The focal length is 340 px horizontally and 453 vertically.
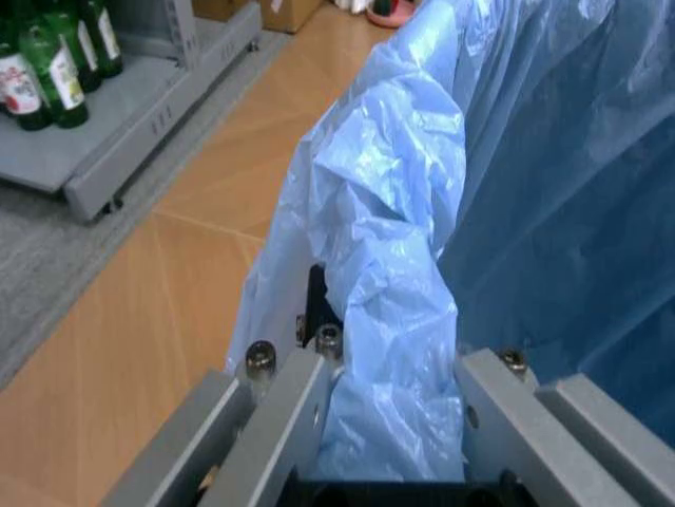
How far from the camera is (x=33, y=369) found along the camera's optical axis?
0.483 meters

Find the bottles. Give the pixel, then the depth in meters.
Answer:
[42,59], 0.606 meters

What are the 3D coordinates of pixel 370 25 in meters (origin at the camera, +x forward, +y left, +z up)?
(1.312, -0.139, 0.666)

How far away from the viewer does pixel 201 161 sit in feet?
2.585

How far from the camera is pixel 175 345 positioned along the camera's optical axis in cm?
51.4

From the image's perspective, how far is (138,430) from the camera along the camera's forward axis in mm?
442

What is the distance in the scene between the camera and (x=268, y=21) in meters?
1.234

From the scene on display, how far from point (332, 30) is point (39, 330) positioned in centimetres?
114.3

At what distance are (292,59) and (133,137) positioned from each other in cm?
58.5

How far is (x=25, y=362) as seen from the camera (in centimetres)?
48.8

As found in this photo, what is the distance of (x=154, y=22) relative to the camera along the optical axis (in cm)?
83.1

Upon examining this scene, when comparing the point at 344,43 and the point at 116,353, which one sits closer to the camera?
the point at 116,353

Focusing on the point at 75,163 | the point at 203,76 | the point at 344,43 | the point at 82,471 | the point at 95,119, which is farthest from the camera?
the point at 344,43

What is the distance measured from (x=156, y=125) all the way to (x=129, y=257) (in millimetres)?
269

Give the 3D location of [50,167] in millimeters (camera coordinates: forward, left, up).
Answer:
(604, 512, 118)

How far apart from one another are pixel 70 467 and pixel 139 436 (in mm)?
78

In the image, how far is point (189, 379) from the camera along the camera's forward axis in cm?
48.3

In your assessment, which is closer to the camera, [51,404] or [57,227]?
[51,404]
